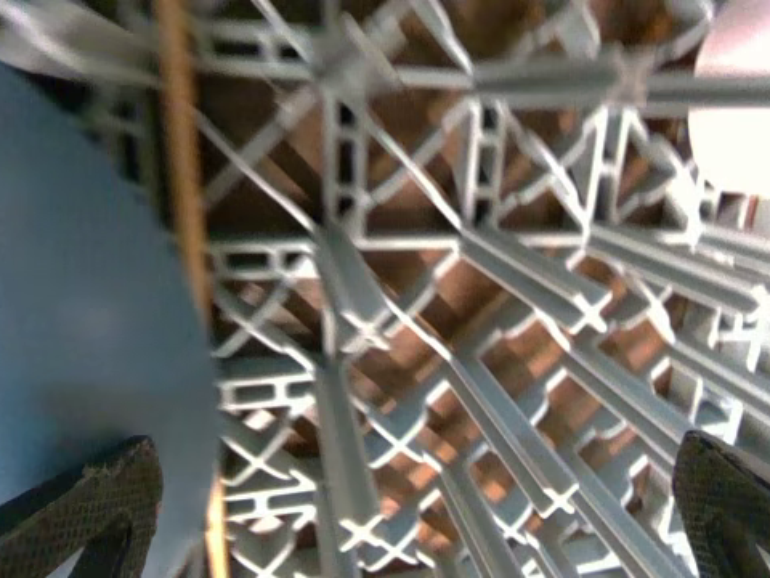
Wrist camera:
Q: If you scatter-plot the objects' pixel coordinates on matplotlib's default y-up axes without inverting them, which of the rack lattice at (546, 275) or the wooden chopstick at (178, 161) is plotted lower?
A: The wooden chopstick.
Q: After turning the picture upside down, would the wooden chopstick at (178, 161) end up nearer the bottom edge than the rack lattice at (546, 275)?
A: Yes.
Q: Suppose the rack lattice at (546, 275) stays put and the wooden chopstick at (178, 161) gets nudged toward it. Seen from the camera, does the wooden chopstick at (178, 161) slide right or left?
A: Right.
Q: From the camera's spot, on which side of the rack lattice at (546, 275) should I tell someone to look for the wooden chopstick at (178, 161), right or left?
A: Left.
